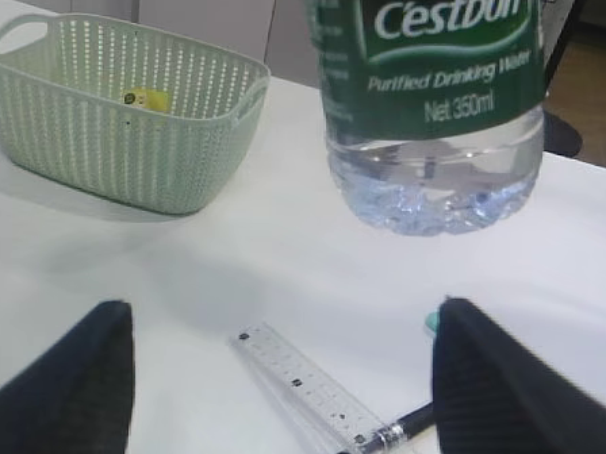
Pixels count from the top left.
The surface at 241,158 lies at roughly 0.55 m from the camera.
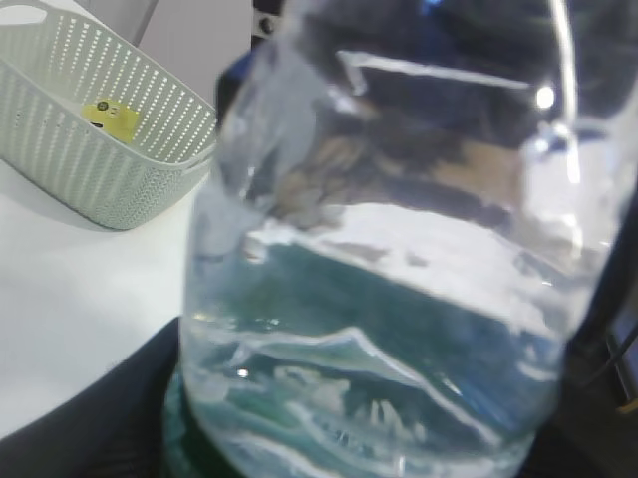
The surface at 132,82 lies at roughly 0.52 m from the camera.
